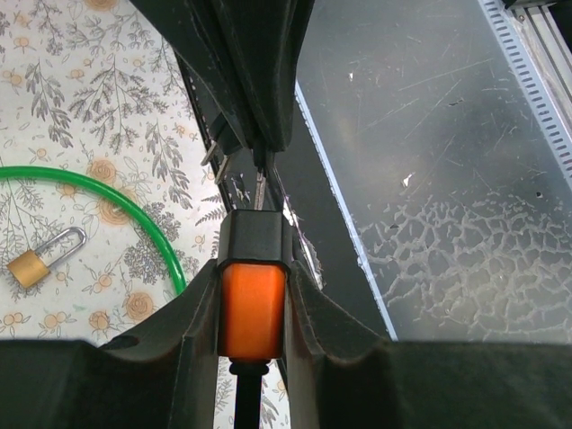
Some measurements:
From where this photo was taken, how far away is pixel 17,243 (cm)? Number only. 36.2
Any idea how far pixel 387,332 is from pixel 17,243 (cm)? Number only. 39.9
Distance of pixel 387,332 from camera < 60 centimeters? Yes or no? yes
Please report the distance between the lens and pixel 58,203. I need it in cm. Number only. 38.1
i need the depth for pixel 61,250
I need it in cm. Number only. 37.1
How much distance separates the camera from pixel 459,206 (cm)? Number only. 50.5
